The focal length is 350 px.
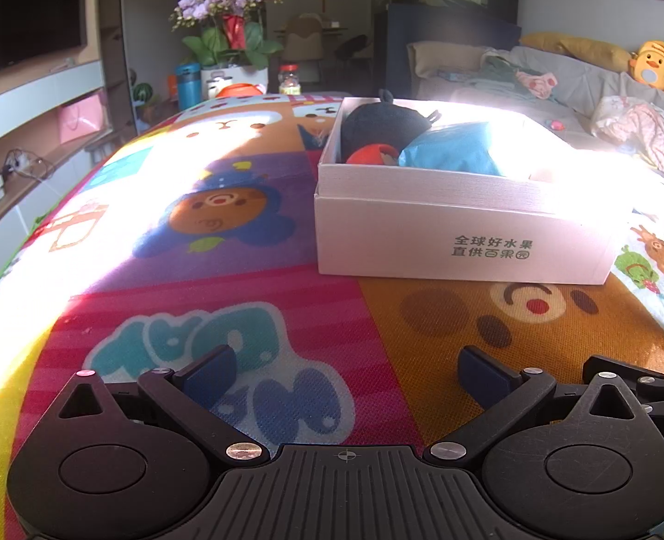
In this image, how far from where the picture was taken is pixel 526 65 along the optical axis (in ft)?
5.11

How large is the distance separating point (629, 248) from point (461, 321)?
20.6 cm

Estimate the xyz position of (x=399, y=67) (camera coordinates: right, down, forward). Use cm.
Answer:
(42.2, -130.3, 193.2)

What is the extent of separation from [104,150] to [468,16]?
2.55 metres

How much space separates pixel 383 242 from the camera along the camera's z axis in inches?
7.44

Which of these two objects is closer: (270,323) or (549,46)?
(270,323)

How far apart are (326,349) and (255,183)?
204 mm

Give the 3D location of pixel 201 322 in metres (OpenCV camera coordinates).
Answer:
(-0.072, 0.029, 0.179)

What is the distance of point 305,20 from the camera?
3.14 m

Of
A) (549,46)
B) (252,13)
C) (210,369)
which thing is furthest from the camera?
(549,46)

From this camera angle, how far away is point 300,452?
61 millimetres

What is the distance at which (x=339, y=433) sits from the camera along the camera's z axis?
5.08 inches

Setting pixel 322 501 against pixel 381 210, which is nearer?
pixel 322 501

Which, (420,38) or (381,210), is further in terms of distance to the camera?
(420,38)

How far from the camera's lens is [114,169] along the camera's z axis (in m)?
0.37

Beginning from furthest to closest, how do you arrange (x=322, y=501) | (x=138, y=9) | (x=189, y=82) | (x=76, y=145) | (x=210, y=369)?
(x=138, y=9) > (x=76, y=145) > (x=189, y=82) > (x=210, y=369) > (x=322, y=501)

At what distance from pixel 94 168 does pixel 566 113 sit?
1613 millimetres

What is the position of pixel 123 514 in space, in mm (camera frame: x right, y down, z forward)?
(-35, 40, 38)

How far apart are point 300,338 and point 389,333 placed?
4.5 centimetres

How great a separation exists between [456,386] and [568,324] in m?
0.09

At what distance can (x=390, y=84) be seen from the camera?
2.01 m

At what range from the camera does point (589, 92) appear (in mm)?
1153

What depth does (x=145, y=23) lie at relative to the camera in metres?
2.33
